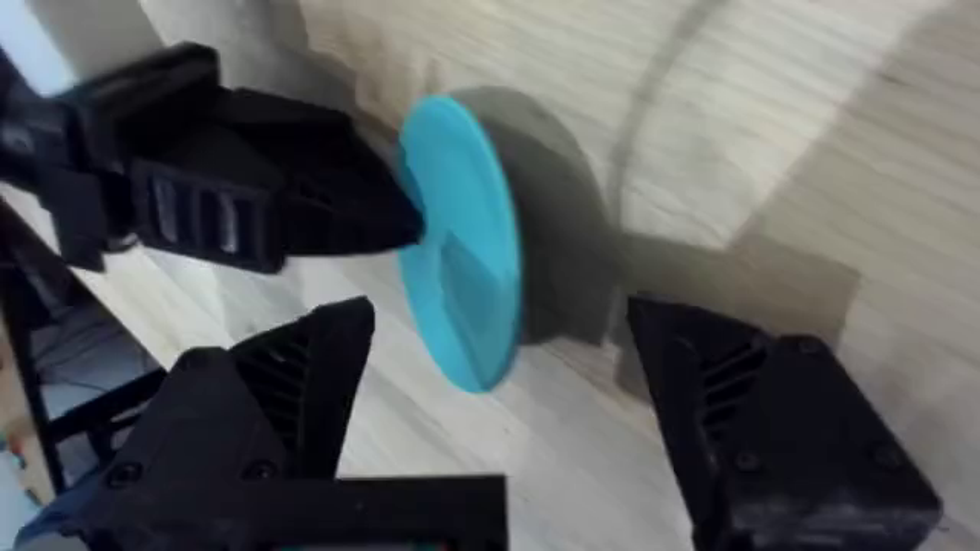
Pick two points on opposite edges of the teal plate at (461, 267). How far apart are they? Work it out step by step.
True size ~ 11.1 cm
Opposite edges: (460, 104), (460, 386)
Size in the image = 386 - 104 = 282 px
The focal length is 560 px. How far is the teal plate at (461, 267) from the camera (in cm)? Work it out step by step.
Depth = focal length * true size / size in the image = 560 * 11.1 / 282 = 22.0 cm
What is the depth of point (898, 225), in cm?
15.5
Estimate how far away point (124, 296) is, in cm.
53.2
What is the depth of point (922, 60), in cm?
13.9
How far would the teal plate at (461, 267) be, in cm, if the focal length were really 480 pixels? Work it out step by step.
Depth = focal length * true size / size in the image = 480 * 11.1 / 282 = 18.9 cm
